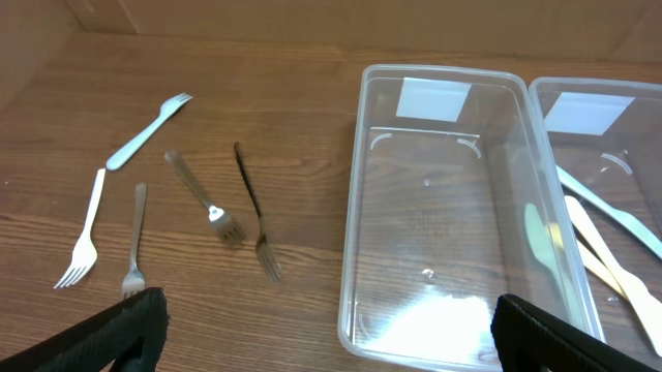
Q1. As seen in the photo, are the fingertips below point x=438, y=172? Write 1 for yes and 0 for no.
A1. 1

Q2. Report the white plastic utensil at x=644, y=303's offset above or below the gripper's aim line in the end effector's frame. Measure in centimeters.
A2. down 18.0

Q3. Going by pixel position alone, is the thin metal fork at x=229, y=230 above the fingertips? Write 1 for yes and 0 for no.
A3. 1

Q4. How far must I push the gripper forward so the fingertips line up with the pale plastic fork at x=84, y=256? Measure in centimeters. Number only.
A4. 23.0

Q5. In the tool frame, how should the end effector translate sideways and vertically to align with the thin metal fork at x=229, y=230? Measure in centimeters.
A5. left 12.0 and down 14.6

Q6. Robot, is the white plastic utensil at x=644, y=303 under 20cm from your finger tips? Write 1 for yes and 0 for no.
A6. 0

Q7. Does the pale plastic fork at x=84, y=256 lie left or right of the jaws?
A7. left

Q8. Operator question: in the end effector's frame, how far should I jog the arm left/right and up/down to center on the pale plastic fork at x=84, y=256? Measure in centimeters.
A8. left 27.9 and down 16.3

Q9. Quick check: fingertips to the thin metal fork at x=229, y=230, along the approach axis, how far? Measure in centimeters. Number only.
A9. 25.8

